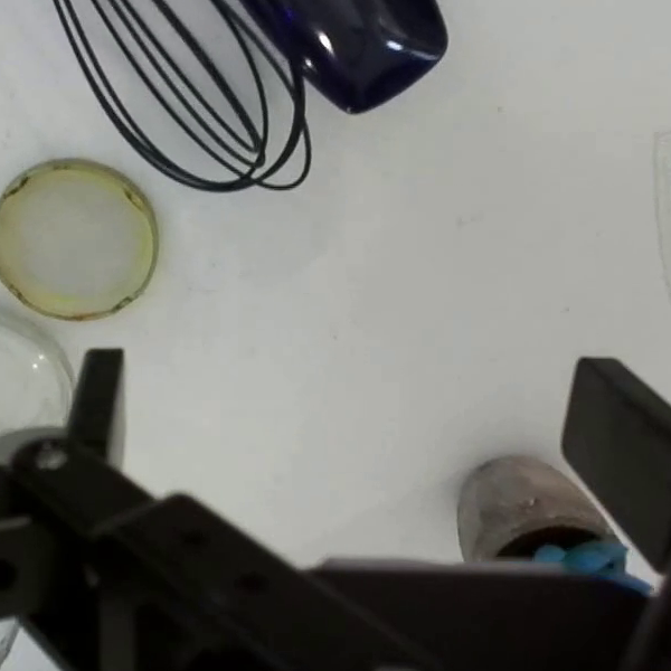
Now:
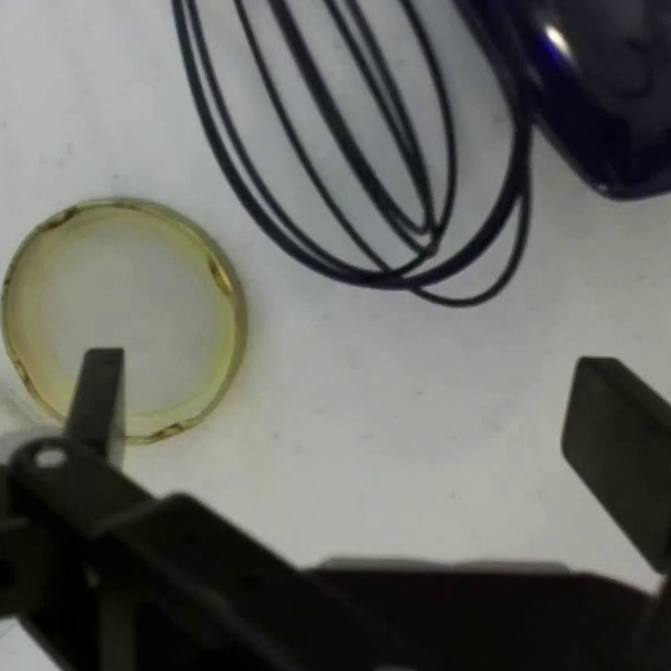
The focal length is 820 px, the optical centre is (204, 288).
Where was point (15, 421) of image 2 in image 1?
[15, 323]
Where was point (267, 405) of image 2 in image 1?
[182, 271]
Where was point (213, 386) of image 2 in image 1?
[144, 268]
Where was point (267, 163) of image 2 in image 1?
[147, 120]
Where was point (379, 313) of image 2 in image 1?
[236, 202]
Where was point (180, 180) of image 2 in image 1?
[89, 140]
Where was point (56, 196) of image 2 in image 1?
[8, 169]
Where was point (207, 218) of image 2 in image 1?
[114, 162]
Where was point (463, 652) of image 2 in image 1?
on the gripper
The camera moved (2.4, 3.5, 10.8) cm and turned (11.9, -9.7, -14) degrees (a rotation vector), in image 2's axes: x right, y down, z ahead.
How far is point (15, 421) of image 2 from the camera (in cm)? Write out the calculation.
In image 1: (15, 323)
Lens distortion: small
Without the rotation = (15, 323) rotated by (-11.9, 9.7, 14) degrees = (130, 463)
Parallax in x = 130 - 15 = 115 px
Pixels from centre = 130 - 204 = -74 px
Depth = (focal length * move right - pixels from centre * move ahead) / parallax = (820 * 2.4 - (-74) * 10.8) / 115 = (1968 - (-799.2)) / 115 = 2767.2 / 115 = 24.1 cm
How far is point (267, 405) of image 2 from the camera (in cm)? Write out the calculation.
In image 1: (182, 271)
Lens distortion: small
Without the rotation = (182, 271) rotated by (-11.9, 9.7, 14) degrees = (305, 455)
Parallax in y = 455 - 405 = 50 px
Pixels from centre = 455 - 288 = 167 px
Depth = (focal length * move down - pixels from centre * move ahead) / parallax = (820 * 3.5 - 167 * 10.8) / 50 = (2870 - 1803.6) / 50 = 1066.4 / 50 = 21.3 cm
